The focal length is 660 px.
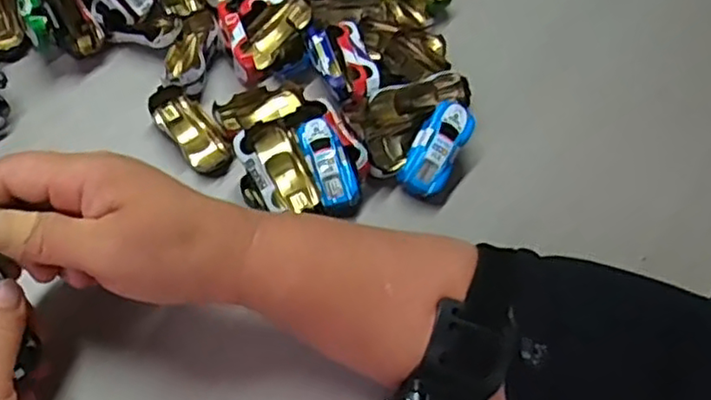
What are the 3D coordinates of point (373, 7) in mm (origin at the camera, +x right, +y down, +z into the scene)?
(11, -141, 499)

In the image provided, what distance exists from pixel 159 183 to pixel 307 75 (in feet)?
0.629

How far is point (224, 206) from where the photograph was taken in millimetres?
312

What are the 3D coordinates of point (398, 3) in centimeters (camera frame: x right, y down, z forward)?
(3.0, -15.0, 52.3)

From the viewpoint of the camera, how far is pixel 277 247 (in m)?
0.304

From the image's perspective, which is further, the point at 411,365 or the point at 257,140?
the point at 257,140

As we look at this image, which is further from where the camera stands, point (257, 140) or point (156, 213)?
point (257, 140)

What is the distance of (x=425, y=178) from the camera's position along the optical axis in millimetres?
423

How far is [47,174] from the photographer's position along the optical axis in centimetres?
28.6

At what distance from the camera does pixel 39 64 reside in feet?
1.445

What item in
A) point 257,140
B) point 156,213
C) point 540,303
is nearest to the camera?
point 156,213

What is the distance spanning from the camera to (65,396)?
1.076ft

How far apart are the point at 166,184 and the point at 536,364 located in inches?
7.25

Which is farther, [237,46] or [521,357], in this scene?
[237,46]

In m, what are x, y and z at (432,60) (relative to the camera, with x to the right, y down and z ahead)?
(0.051, -0.096, 0.475)

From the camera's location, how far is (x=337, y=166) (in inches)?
16.15

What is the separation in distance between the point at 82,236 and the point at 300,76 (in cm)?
23.1

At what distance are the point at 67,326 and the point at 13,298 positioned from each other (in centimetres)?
5.4

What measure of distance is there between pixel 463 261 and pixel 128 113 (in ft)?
0.800

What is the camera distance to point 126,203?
28.1cm

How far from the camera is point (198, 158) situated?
0.414 meters

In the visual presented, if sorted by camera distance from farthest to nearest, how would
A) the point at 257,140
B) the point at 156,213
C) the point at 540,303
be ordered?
the point at 257,140
the point at 540,303
the point at 156,213

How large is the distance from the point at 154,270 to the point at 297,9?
0.824ft
